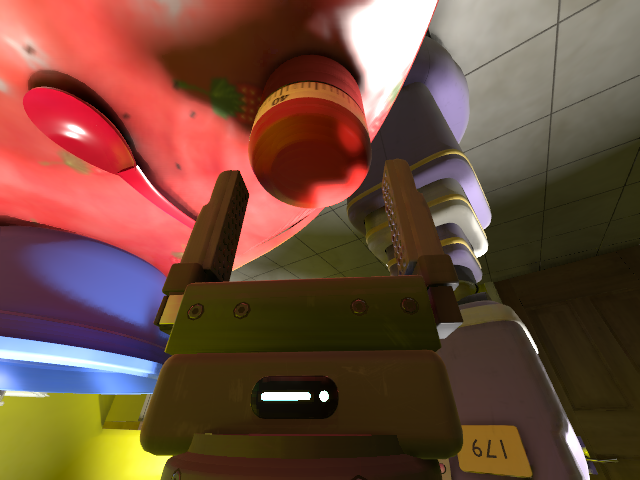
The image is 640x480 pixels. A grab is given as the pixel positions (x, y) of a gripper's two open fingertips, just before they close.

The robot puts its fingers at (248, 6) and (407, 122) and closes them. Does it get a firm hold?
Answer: No

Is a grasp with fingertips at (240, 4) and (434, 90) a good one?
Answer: No

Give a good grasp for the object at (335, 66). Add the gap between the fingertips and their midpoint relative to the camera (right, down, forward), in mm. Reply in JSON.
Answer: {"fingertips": [[235, 129], [386, 139]], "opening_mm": 83, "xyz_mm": [-4, -58, 138]}

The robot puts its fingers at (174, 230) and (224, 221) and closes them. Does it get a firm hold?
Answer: No

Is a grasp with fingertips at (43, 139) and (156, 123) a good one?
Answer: Yes

